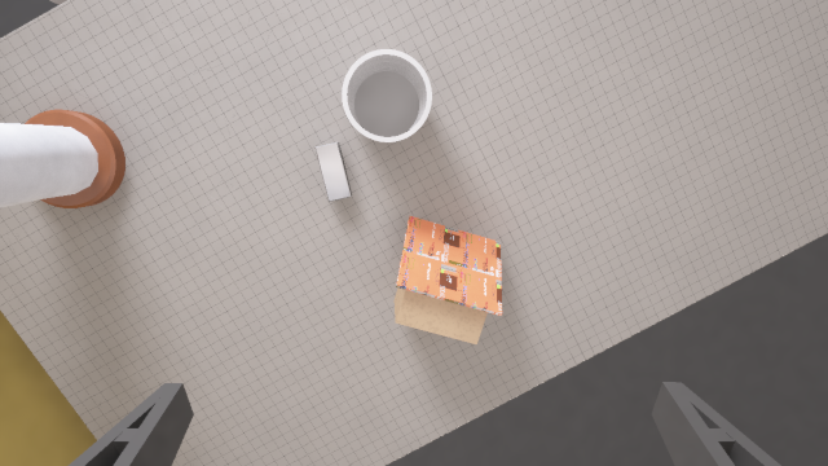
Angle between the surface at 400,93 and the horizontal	0°
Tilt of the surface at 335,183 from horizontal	0°
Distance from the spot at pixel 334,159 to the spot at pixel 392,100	8.0 cm
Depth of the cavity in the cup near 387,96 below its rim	7.2 cm
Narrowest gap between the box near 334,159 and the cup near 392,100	2.3 cm
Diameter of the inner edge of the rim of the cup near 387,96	6.5 cm
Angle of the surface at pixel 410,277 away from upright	35°
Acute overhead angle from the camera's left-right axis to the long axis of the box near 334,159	77°
